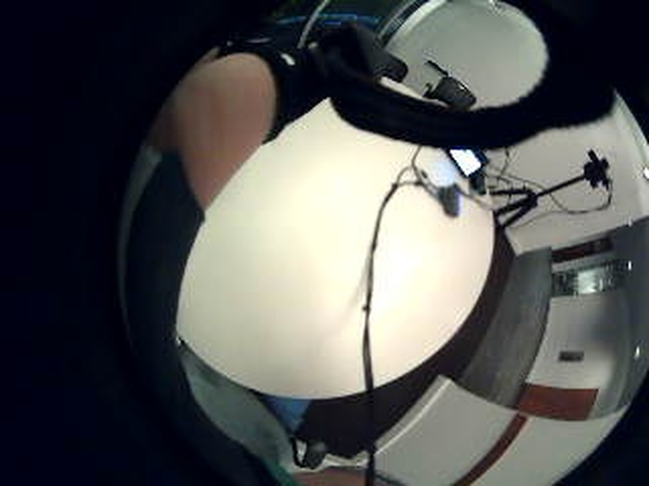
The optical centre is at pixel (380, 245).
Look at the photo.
Order the surface at 461,201 and the surface at 313,282 by distance to the camera: which is closest?
a) the surface at 313,282 b) the surface at 461,201
-> a
What distance is the surface at 297,318 from the camera at?
a) 114.1 cm b) 23.7 cm c) 250.4 cm d) 51.9 cm
-> b
Can you tell me which is farther away, the surface at 355,207 or the surface at 430,160?
a) the surface at 430,160 b) the surface at 355,207
-> a
Find the real distance, not the image one, between the surface at 430,160 and the surface at 408,306.
a) 43.3 cm b) 26.4 cm c) 16.1 cm
-> a
depth from camera for the surface at 447,306
a) 51.6 cm b) 35.5 cm
-> b
